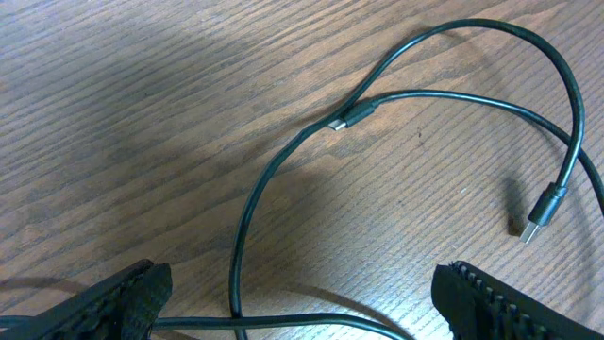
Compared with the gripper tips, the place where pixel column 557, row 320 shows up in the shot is lower.
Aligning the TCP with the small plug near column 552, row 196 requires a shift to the right.
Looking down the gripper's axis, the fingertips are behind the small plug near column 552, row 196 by 6.9cm.
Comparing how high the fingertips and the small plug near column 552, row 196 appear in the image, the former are lower.
